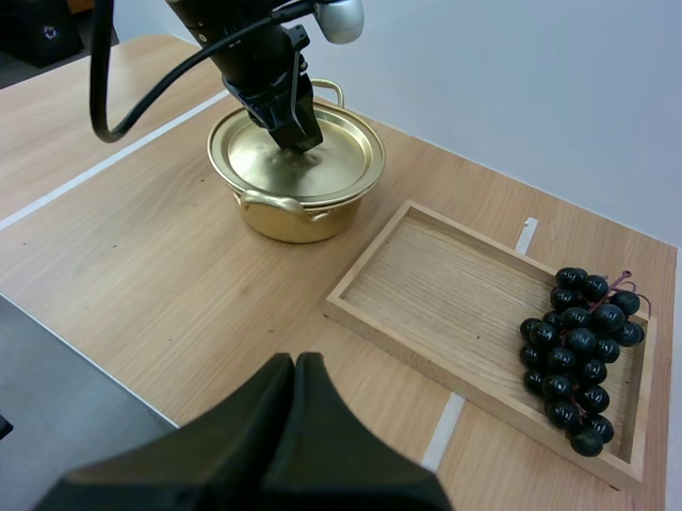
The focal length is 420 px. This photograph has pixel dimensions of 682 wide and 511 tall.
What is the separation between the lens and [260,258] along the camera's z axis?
1.333 ft

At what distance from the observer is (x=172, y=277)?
15.05 inches

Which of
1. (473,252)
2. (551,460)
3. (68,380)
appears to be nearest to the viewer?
(551,460)

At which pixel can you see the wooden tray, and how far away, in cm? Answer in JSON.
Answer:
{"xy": [426, 289], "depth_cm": 39.1}

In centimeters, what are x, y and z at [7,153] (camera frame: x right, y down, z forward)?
(-38.2, -12.0, 46.7)

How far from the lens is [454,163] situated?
53.6cm

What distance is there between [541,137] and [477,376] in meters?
0.299

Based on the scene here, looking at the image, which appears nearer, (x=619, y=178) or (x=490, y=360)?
(x=490, y=360)

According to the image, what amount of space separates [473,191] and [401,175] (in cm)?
9.0

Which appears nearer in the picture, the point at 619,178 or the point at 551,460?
the point at 551,460

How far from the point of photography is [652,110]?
40.3 centimetres

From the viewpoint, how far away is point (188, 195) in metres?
0.452

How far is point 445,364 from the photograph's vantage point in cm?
32.7

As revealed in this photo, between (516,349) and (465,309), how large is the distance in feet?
0.181

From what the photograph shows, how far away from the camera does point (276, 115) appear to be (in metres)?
0.311

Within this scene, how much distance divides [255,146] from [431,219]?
19.3 centimetres

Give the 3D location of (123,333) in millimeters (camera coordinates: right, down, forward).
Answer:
(-183, 62, 342)

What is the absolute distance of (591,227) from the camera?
0.483 m

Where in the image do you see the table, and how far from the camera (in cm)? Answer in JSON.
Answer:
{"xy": [161, 267], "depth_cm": 38.7}
